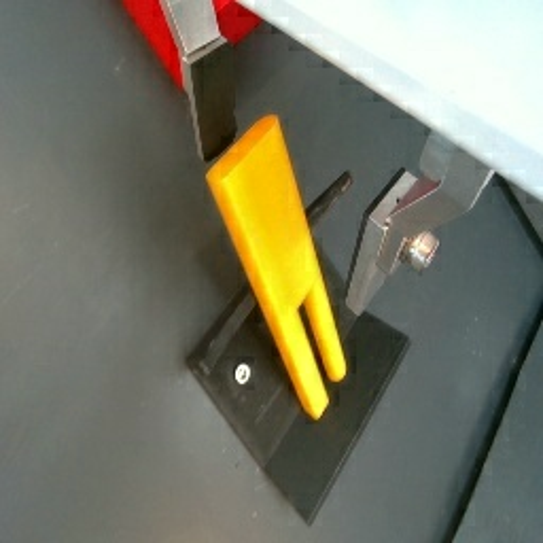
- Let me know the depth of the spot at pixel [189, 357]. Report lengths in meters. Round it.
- About 0.22m.
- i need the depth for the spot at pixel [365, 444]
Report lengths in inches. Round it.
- About 10in.
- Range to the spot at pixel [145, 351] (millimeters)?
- About 216mm.
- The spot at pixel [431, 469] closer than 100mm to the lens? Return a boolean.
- False
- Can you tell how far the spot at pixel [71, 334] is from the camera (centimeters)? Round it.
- About 20cm.
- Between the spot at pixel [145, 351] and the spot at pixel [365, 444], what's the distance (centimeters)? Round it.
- About 17cm.
